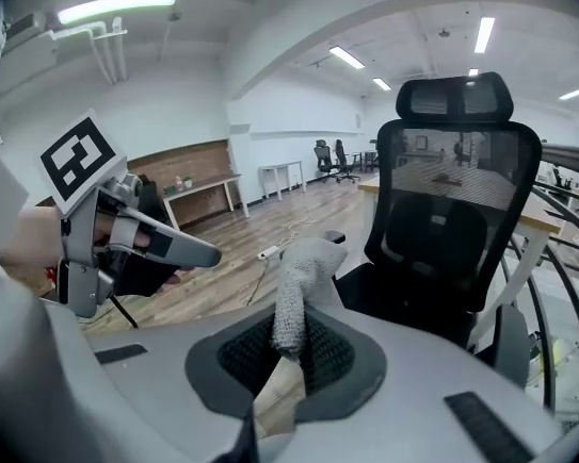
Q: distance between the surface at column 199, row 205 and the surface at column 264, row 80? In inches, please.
113.3
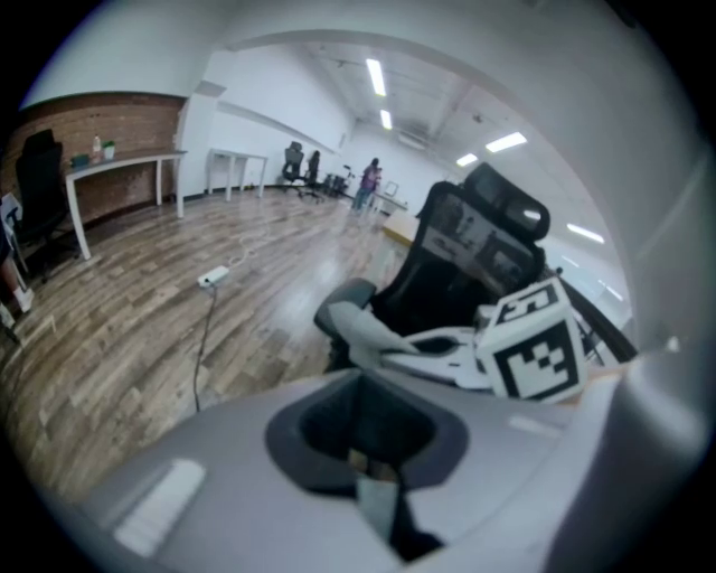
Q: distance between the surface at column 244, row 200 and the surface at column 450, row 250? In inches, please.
120.0
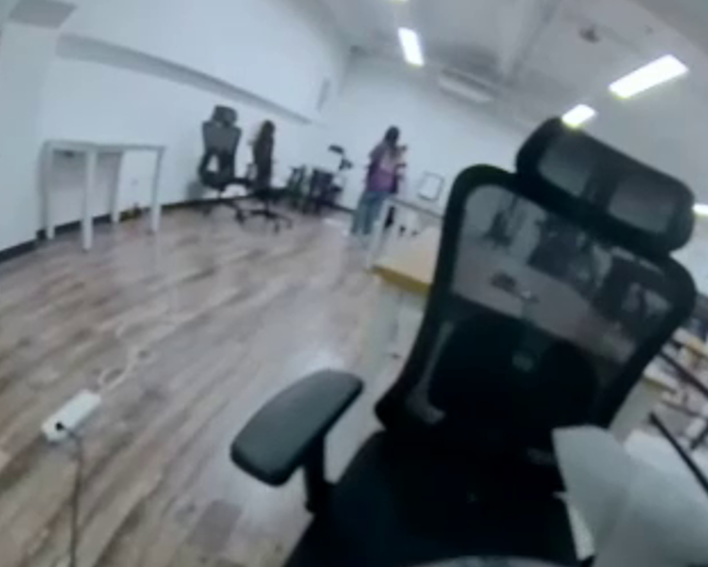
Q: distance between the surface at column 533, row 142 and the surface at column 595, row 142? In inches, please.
5.4
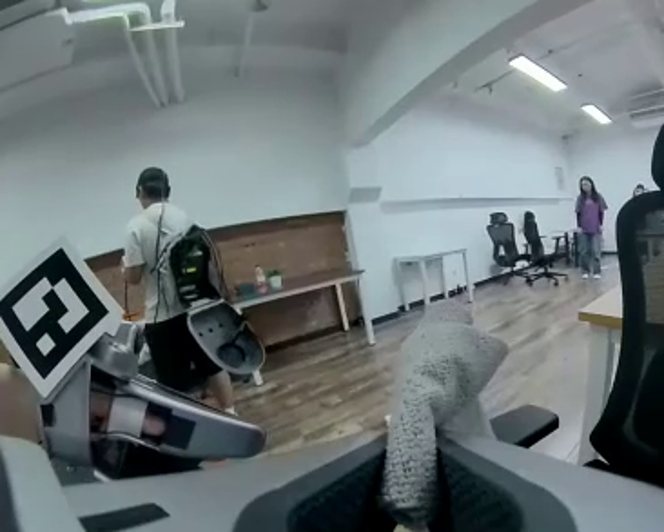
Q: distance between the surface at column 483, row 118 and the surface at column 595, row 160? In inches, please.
114.7
